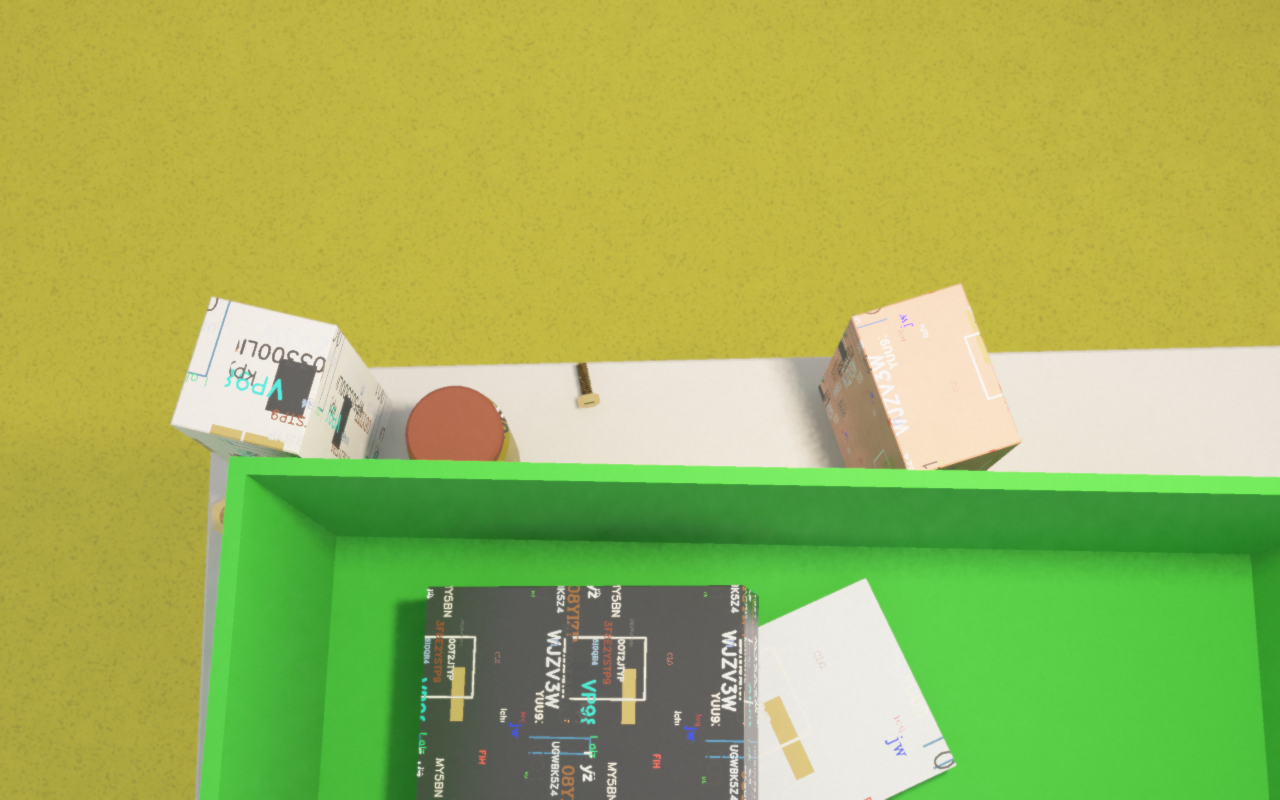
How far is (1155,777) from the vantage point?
35.28 inches

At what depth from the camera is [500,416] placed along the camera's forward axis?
34.17 inches

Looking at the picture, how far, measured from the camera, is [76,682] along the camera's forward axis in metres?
1.850

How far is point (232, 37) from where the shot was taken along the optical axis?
2.056 metres

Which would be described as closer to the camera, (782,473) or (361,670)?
(782,473)

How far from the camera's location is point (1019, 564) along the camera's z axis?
3.041 ft

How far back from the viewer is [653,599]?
0.840 m

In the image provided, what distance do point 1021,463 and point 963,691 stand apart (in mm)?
152

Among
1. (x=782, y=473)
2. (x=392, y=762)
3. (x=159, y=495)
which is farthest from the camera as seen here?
(x=159, y=495)

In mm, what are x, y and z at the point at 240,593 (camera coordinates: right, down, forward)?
(-196, 95, 717)

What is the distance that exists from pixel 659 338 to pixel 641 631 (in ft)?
3.723

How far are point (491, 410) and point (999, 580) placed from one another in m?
0.341

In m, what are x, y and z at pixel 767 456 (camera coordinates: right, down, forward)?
(0.083, 0.037, 0.947)

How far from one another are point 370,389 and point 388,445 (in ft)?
0.240

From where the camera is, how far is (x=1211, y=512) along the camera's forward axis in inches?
30.44

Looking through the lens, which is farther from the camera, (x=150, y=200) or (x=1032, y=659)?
(x=150, y=200)

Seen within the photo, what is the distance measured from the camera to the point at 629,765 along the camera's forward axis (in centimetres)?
82.1
